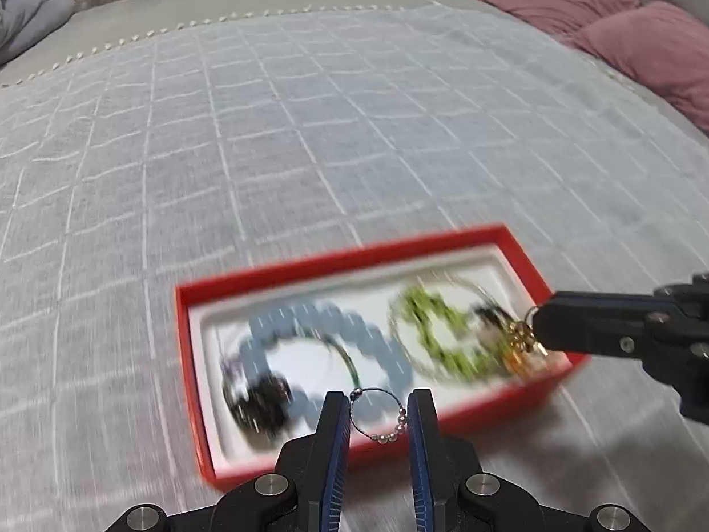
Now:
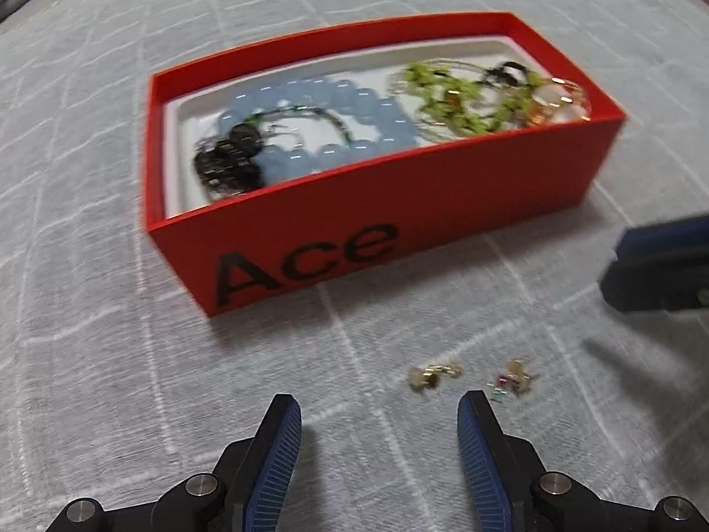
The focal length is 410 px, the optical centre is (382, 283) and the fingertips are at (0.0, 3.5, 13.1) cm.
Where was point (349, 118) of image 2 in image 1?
[355, 351]
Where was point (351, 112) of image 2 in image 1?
[357, 347]
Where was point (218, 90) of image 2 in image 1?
[239, 306]
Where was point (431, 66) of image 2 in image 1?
[427, 290]
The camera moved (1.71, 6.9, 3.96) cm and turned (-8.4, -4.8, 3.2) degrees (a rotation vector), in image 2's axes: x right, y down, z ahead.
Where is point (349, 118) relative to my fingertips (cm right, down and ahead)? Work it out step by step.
Same point in image 1: (355, 351)
Lens distortion: small
With the camera's turn undone = (355, 351) rotated by (8.4, 4.8, -3.2) degrees = (392, 291)
Parallax in y = 291 - 118 = 173 px
Pixels from centre = 291 - 283 = 8 px
Depth = (focal length * move down - pixels from centre * move ahead) / parallax = (410 * 6.9 - 8 * 3.96) / 173 = (2829 - 31.68) / 173 = 2797.32 / 173 = 16.2 cm
Right of the camera: about -1.4 cm
Down from the camera: about -6.9 cm
Offset = (right, down, depth) - fingertips = (-1.4, -6.9, 16.2) - (0.0, 3.5, 13.1) = (-1.4, -10.4, 3.1) cm
Between the fingers? no
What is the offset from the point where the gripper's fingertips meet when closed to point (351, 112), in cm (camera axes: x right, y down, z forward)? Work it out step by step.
Same point in image 1: (357, 347)
Lens distortion: small
With the camera's turn undone = (357, 347) rotated by (8.4, 4.8, -3.2) degrees = (393, 287)
Parallax in y = 287 - 112 = 175 px
Pixels from centre = 287 - 283 = 4 px
Depth = (focal length * move down - pixels from centre * move ahead) / parallax = (410 * 6.9 - 4 * 3.96) / 175 = (2829 - 15.84) / 175 = 2813.16 / 175 = 16.1 cm
Right of the camera: about -1.3 cm
Down from the camera: about -7.1 cm
Offset = (right, down, depth) - fingertips = (-1.3, -7.1, 16.1) - (0.0, 3.5, 13.1) = (-1.3, -10.6, 3.0) cm
Between the fingers? no
